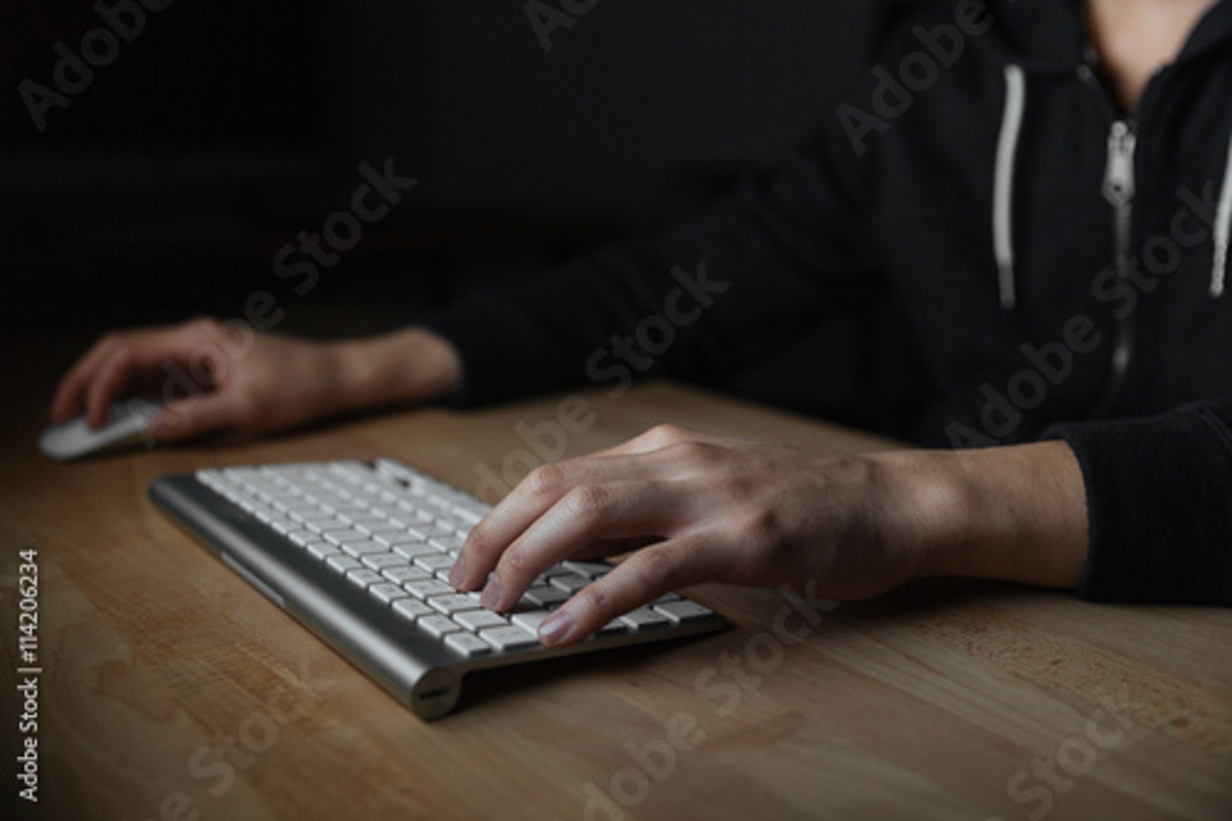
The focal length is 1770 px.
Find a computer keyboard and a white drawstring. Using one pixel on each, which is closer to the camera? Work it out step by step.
Computer keyboard: pixel (393, 573), depth ~ 75.0 cm
White drawstring: pixel (1006, 183), depth ~ 106.7 cm
Depths: 75.0 < 106.7
Closer to the camera: computer keyboard
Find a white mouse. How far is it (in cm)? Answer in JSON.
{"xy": [104, 437], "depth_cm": 98.4}
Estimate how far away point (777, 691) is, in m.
0.708
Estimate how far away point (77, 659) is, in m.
0.731
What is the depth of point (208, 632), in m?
0.752
